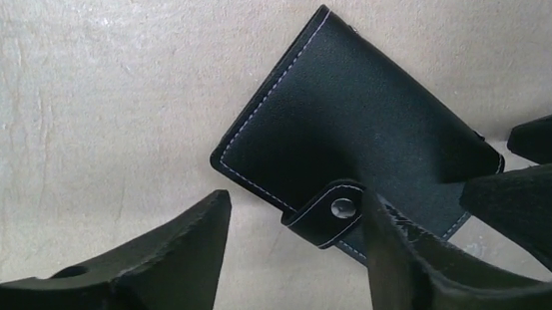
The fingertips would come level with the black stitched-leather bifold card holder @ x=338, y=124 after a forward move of 0.024 m.
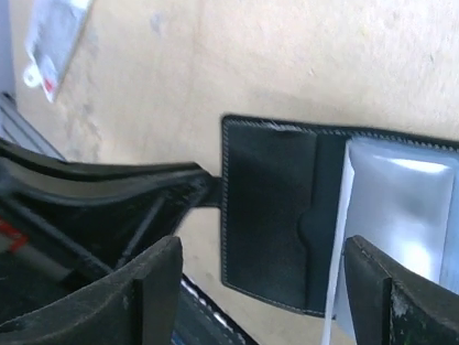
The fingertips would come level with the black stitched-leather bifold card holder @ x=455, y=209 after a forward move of 0.021 m.
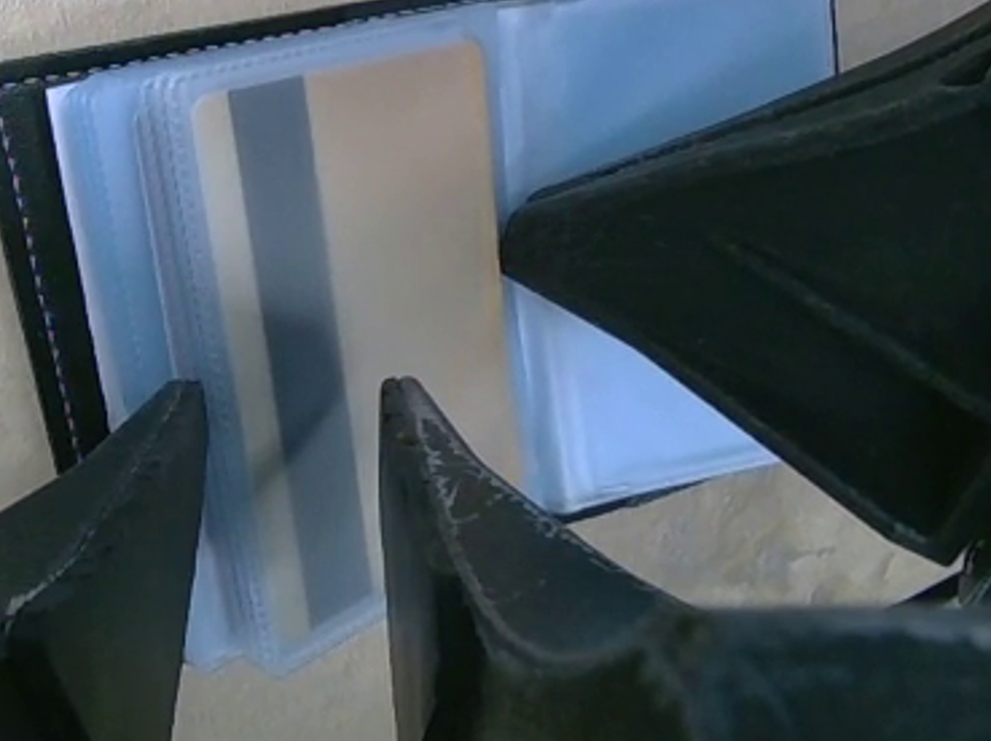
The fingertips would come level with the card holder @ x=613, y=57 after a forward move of 0.062 m.
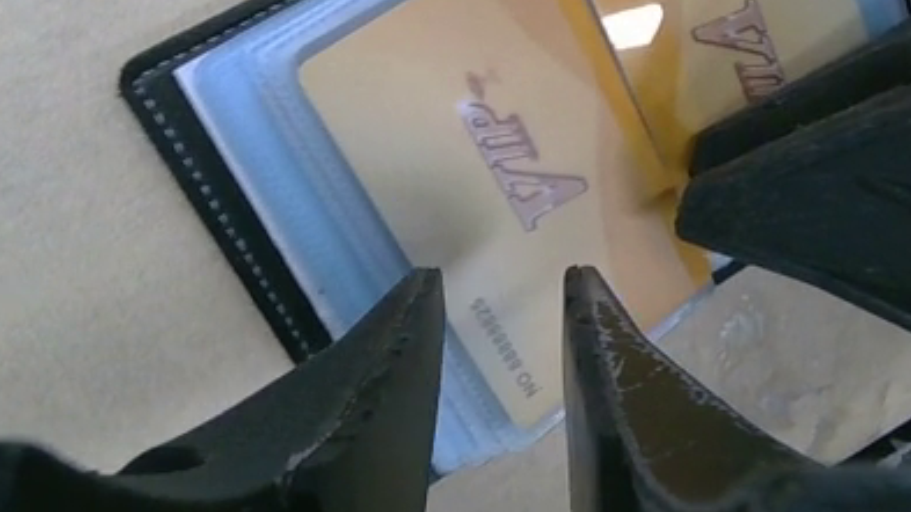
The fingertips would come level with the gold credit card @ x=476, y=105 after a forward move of 0.037 m.
